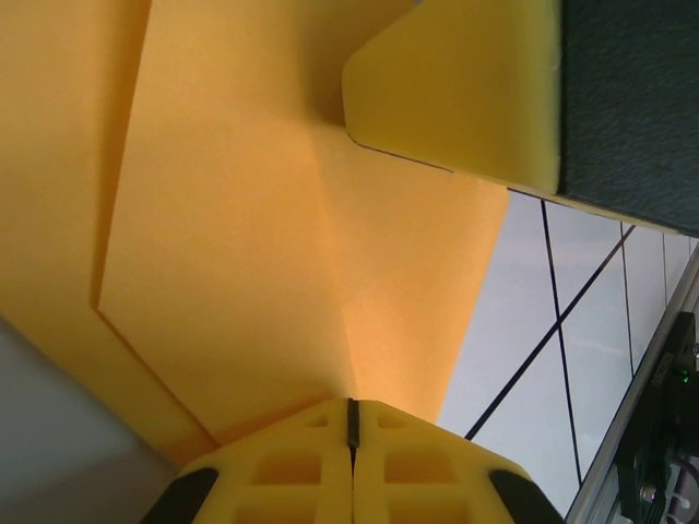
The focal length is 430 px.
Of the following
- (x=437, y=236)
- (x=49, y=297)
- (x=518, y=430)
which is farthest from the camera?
(x=518, y=430)

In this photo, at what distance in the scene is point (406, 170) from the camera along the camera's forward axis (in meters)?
0.114

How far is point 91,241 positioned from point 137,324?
0.050ft

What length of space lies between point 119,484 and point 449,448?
0.181 ft

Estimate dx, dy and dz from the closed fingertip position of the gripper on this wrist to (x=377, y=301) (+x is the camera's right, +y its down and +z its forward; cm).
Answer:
(0.6, -2.5, 1.5)

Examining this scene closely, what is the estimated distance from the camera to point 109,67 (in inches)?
2.64

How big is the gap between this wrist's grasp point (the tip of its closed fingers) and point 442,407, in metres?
0.051

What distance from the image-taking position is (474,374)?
0.147 meters

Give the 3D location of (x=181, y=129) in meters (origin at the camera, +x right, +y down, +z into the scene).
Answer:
(-0.029, -0.024, 0.075)

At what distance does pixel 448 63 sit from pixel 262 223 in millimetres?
45

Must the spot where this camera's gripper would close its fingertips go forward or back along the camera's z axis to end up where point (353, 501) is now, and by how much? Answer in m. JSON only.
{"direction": "back", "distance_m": 0.036}

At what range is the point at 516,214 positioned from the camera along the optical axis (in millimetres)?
162

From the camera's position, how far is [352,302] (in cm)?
10.4

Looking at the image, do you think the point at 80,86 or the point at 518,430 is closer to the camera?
the point at 80,86

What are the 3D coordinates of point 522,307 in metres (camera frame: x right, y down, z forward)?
(0.069, 0.017, 0.169)

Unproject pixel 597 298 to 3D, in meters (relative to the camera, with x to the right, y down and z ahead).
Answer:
(0.135, 0.018, 0.231)

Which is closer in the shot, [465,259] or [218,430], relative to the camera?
[218,430]

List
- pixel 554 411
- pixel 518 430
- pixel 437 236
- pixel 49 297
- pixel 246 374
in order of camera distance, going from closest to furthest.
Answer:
pixel 49 297, pixel 246 374, pixel 437 236, pixel 518 430, pixel 554 411

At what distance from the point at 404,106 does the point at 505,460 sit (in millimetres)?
59

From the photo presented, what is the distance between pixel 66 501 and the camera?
0.217ft

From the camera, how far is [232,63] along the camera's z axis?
0.263 feet

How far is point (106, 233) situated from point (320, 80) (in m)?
0.055

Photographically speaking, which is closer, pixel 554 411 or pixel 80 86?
pixel 80 86

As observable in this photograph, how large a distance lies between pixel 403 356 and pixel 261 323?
4.5cm

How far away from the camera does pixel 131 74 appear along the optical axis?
0.069 meters

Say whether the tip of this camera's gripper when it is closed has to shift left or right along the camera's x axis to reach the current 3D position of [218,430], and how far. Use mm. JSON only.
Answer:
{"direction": "left", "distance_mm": 26}

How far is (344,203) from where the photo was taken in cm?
10.1
